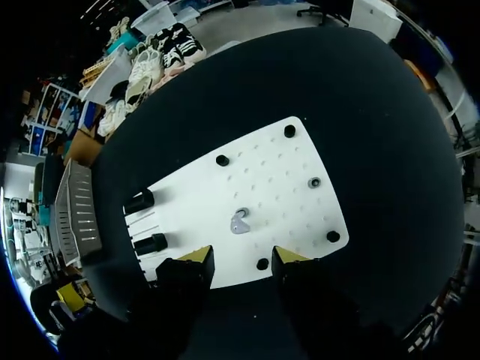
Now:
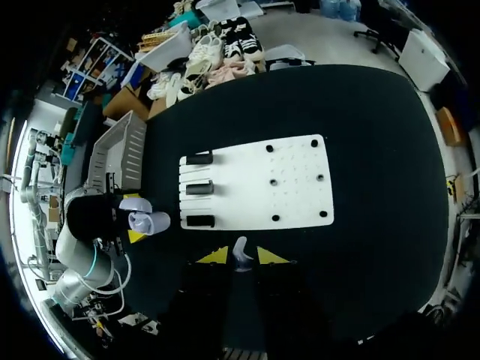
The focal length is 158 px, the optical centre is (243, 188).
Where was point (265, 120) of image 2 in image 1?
[209, 120]
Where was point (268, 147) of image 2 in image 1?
[219, 159]
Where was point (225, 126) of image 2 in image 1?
[161, 146]
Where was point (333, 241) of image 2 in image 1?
[352, 262]
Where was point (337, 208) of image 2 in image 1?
[349, 222]
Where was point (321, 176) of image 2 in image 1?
[315, 180]
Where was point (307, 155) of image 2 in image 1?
[283, 153]
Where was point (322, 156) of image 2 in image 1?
[308, 147]
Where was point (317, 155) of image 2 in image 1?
[299, 148]
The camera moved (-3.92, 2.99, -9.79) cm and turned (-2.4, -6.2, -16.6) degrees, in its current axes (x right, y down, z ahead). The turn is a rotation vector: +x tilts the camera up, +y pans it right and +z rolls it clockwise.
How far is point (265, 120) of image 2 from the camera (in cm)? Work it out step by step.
In image 1: (209, 120)
Lens distortion: too large to triangulate
Depth by eye ~ 29.2 cm
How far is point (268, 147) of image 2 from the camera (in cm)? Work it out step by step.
In image 1: (219, 159)
Lens distortion: small
With the camera's turn undone = (219, 159) rotated by (2.4, 6.2, 16.6) degrees = (246, 149)
Parallax in x = 246 - 268 = -22 px
Pixels from centre = 246 - 243 = 3 px
Depth = (focal length * move right - pixels from centre * move ahead) / parallax = (158 * (-3.92) - 3 * (-9.79)) / (-22) = (-619.36 - (-29.37)) / (-22) = -589.99 / (-22) = 26.8 cm
